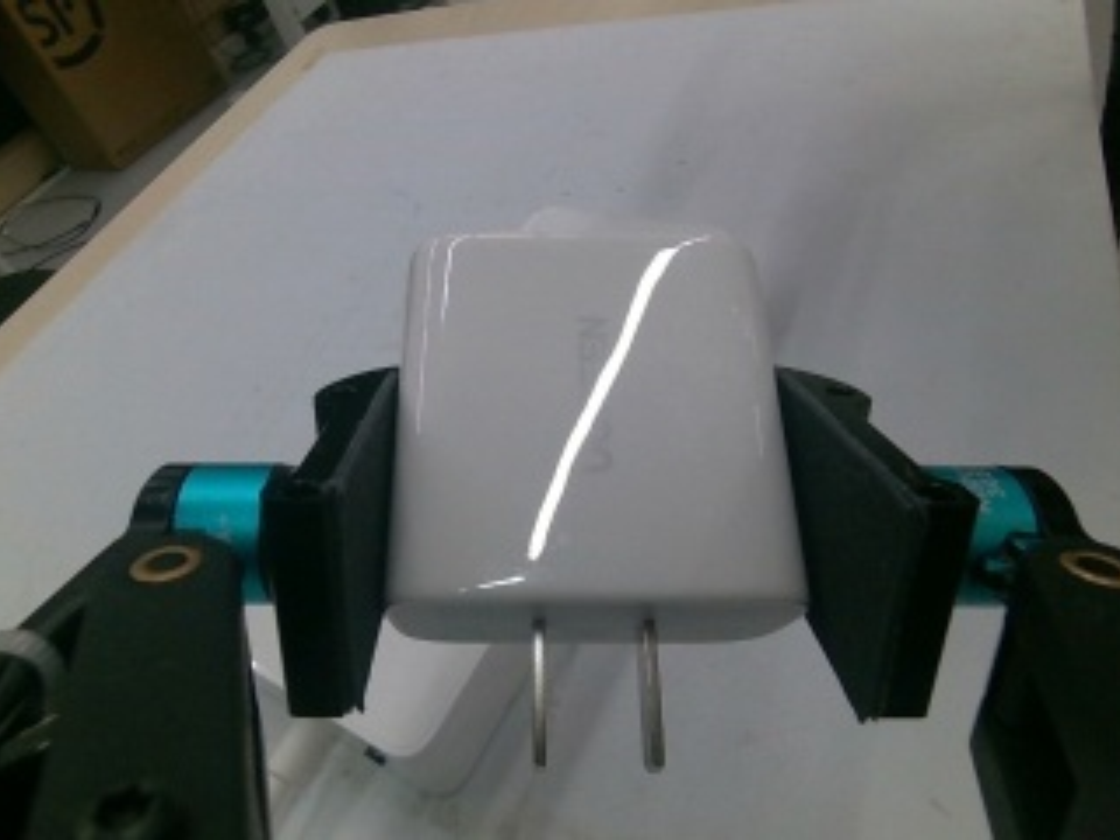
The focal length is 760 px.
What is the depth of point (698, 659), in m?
0.211
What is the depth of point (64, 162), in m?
2.366
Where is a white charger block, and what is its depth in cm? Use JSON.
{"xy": [593, 519], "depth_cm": 8.9}
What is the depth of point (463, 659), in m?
0.196
